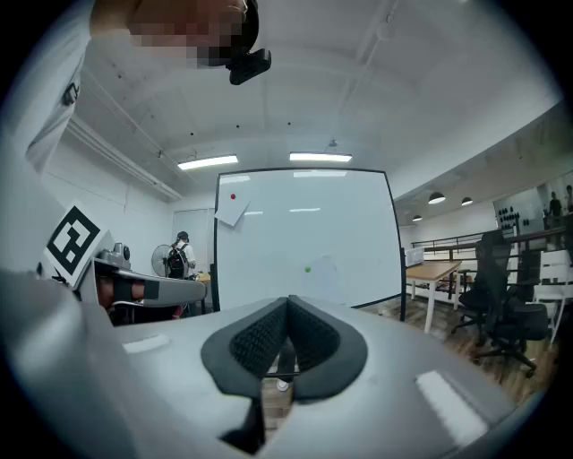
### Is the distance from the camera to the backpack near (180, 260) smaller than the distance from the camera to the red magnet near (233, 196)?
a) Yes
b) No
b

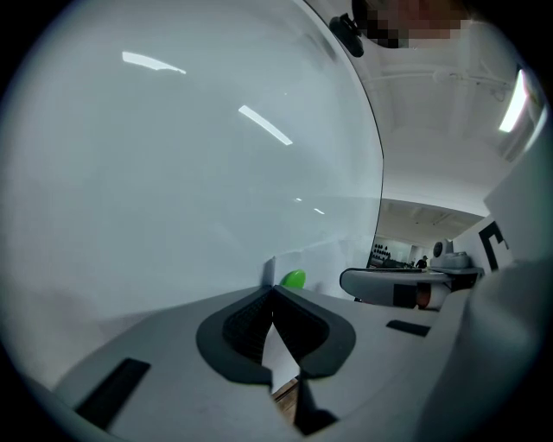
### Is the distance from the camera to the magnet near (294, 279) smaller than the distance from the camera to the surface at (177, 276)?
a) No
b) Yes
a

